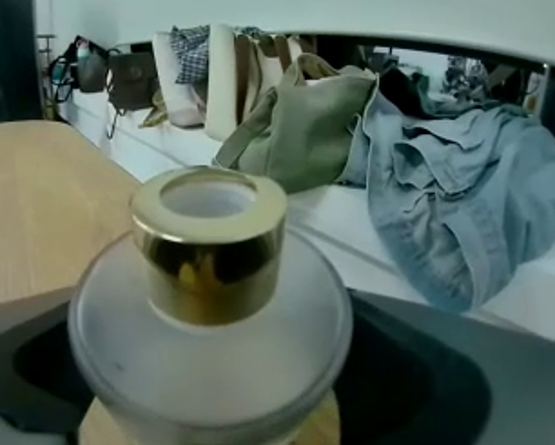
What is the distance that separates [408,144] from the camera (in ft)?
1.32

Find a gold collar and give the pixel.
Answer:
[209, 246]

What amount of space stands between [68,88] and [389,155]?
1798 millimetres

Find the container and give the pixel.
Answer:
(213, 362)

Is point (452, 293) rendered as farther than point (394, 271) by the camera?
No

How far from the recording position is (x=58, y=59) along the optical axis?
120.0 centimetres

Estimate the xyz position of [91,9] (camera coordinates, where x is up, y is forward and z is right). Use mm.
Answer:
(1264, 1082, -1113)

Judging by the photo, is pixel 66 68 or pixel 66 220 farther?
pixel 66 68

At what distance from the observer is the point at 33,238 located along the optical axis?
0.16 metres

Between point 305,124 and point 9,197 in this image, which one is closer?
point 9,197

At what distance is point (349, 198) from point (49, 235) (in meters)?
0.38

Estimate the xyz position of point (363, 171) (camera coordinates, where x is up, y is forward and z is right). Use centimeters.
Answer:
(7.1, 40.9, 13.0)

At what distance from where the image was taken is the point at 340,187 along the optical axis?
42.8 centimetres

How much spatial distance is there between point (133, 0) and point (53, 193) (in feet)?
3.89

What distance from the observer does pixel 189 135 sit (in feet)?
2.02

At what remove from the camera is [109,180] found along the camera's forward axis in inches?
9.95

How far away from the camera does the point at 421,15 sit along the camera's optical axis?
15.52 inches

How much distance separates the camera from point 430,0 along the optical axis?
37.3cm

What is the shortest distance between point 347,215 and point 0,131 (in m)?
0.64
